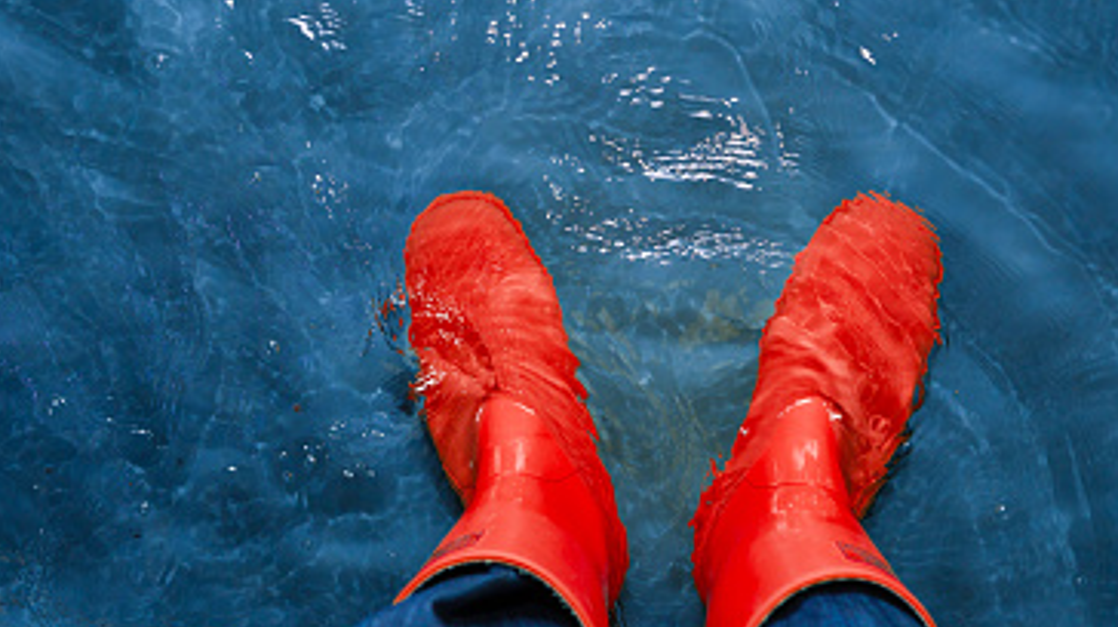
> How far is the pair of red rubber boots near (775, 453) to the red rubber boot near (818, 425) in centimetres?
2.8
